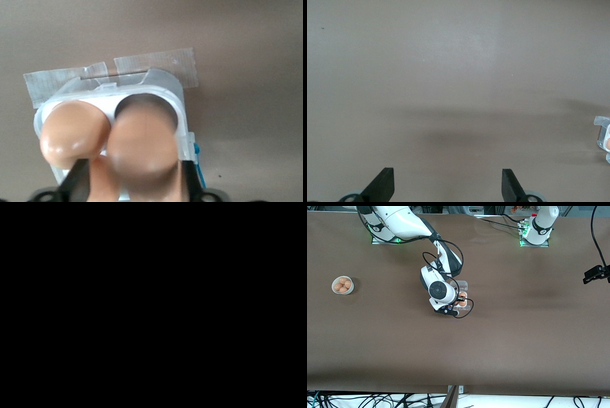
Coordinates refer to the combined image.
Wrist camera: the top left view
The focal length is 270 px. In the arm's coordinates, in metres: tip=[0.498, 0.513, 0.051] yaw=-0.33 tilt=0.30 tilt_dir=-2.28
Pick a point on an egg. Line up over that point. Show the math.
Egg: at (142, 162)
Spot straight below the gripper: (136, 174)
Error right in the image ≈ 0.006 m
Error up in the image ≈ 0.020 m
Image right, in the arm's axes = (cos(yaw), sin(yaw)) = (cos(-0.33), sin(-0.33)) = (0.946, -0.324)
Image up, in the arm's axes = (-sin(yaw), cos(yaw)) = (0.324, 0.946)
Move = error right × image right + error up × image up = 0.006 × (0.946, -0.324) + 0.020 × (0.324, 0.946) = (0.012, 0.017) m
New position = tip + move = (0.498, 0.513) + (0.012, 0.017) = (0.510, 0.530) m
Distance to move = √(0.012² + 0.017²) = 0.021 m
Lined up before moving (within 0.02 m)? 0.021 ≥ 0.02, so no
